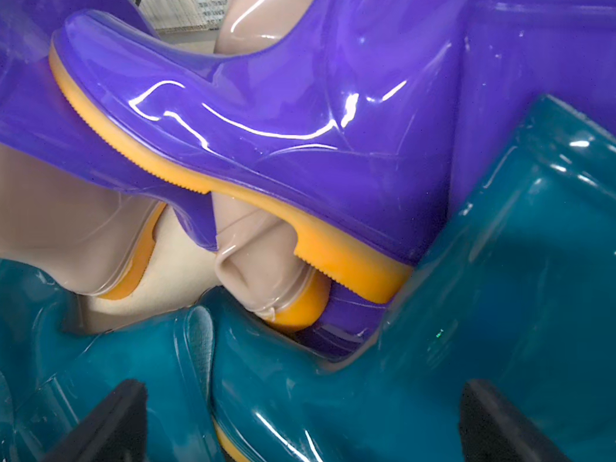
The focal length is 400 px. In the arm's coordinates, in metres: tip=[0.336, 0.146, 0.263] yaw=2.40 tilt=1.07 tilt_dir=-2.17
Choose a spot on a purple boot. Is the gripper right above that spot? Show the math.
Purple boot: at (312, 128)
Spot straight below the gripper: (374, 438)
Error right in the image: about -0.008 m
Error up in the image: about 0.119 m
Image right, in the arm's axes = (cos(yaw), sin(yaw)) = (cos(2.40), sin(2.40)) = (-0.737, 0.675)
Image up, in the arm's axes = (-sin(yaw), cos(yaw)) = (-0.675, -0.737)
Move = error right * image right + error up * image up = -0.008 * (-0.737, 0.675) + 0.119 * (-0.675, -0.737) = (-0.074, -0.093) m
Target = tip + move = (0.336, 0.146) + (-0.074, -0.093) = (0.262, 0.053) m
Length of the move = sqrt((-0.074)^2 + (-0.093)^2) = 0.119 m
Lined up (within 0.02 m)? 0.119 >= 0.02, so no
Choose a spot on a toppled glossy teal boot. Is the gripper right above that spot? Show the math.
Toppled glossy teal boot: at (34, 377)
Spot straight below the gripper: (374, 438)
Error right in the image: about -0.300 m
Error up in the image: about 0.046 m
Image right, in the arm's axes = (cos(yaw), sin(yaw)) = (cos(2.40), sin(2.40)) = (-0.737, 0.675)
Image up, in the arm's axes = (-sin(yaw), cos(yaw)) = (-0.675, -0.737)
Move = error right * image right + error up * image up = -0.300 * (-0.737, 0.675) + 0.046 * (-0.675, -0.737) = (0.190, -0.236) m
Target = tip + move = (0.336, 0.146) + (0.190, -0.236) = (0.526, -0.090) m
Length of the move = sqrt(0.190^2 + (-0.236)^2) = 0.303 m
Lined up (within 0.02 m)? 0.303 >= 0.02, so no
